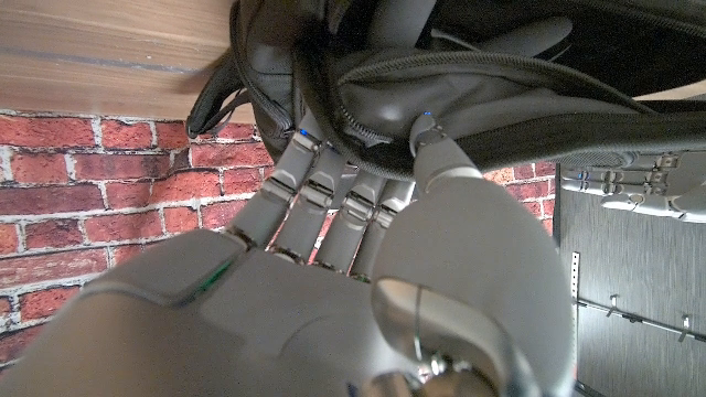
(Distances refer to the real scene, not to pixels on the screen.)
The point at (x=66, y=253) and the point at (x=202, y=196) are 31.7 cm apart.
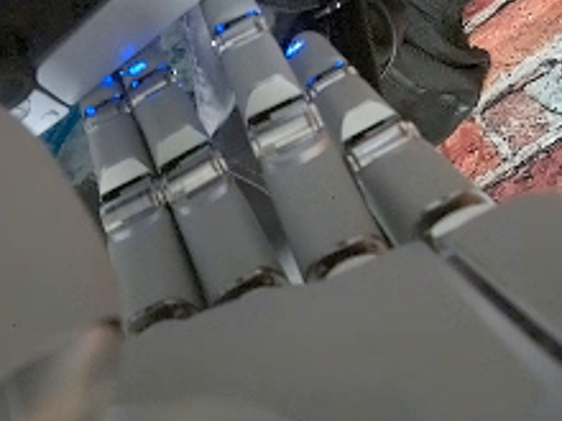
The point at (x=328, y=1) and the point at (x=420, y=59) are 10.2 cm apart.
